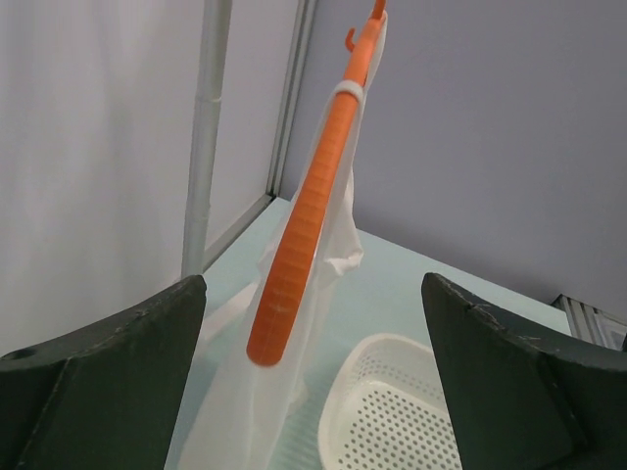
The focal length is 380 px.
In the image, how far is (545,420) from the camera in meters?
0.070

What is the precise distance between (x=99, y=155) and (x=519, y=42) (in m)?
0.685

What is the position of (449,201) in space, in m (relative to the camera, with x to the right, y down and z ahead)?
(0.292, -0.081, 0.842)

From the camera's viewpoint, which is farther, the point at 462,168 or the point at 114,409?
the point at 462,168

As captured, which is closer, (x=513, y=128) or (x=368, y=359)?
(x=368, y=359)

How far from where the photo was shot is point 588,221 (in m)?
0.773

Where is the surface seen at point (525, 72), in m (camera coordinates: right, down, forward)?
(0.374, -0.296, 0.678)

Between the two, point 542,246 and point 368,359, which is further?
point 542,246

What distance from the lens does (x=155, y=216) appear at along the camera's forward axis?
20.71 inches

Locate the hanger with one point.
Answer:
[300, 235]

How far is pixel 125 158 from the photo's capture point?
426 millimetres

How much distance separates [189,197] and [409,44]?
557 millimetres

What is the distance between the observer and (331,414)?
451 millimetres

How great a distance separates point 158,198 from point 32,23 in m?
0.256

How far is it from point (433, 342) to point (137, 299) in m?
0.524

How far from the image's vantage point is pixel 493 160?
2.529 ft

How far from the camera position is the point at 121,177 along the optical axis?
43.2 cm

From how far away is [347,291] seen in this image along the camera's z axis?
28.84 inches
